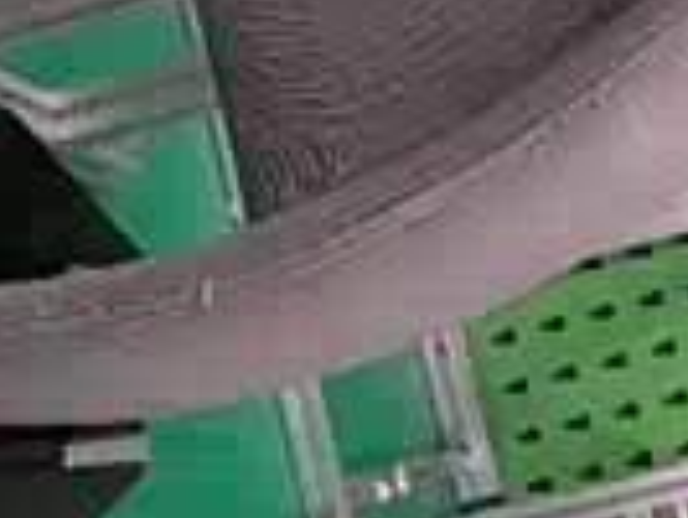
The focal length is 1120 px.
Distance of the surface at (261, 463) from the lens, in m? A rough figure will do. 0.63 m
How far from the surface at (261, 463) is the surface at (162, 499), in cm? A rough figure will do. 13 cm
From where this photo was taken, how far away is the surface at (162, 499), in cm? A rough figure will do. 51 cm
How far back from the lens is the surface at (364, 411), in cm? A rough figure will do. 84 cm
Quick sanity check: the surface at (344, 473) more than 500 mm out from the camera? yep
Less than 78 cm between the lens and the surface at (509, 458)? nope
